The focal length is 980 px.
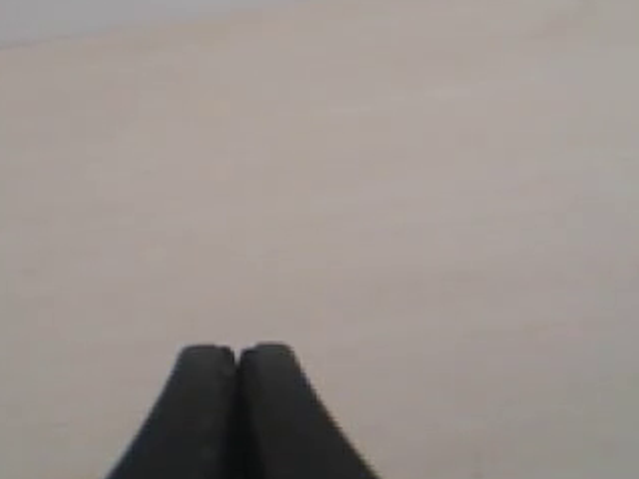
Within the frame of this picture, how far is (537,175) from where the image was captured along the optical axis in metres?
0.501

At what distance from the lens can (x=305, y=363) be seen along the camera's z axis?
403mm

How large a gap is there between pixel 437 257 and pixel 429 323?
45 mm

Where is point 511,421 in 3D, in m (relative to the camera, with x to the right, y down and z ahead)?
(0.068, 0.065, 0.374)

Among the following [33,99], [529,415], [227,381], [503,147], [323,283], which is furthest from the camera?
[33,99]

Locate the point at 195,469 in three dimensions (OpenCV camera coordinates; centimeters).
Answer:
(-1.1, 2.0, 8.8)

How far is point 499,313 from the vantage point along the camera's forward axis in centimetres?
42.2

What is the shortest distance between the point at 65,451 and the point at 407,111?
0.933 feet

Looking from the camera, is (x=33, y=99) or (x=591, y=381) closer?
(x=591, y=381)

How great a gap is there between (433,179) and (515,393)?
0.491 feet

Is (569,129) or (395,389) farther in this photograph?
(569,129)

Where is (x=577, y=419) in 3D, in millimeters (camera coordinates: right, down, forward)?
(92, 64, 374)

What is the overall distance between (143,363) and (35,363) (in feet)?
0.154

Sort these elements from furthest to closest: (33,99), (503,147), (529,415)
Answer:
1. (33,99)
2. (503,147)
3. (529,415)

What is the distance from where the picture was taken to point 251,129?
1.836ft

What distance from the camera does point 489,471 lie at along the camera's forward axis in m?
0.357

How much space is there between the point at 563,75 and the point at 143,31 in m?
0.287

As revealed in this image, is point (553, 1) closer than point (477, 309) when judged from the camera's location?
No

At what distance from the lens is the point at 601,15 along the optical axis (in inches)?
25.52

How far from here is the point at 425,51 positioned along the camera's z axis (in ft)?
2.044

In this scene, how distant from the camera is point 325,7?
68.9 cm

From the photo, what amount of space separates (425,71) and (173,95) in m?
0.155

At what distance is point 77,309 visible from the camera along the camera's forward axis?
439 mm
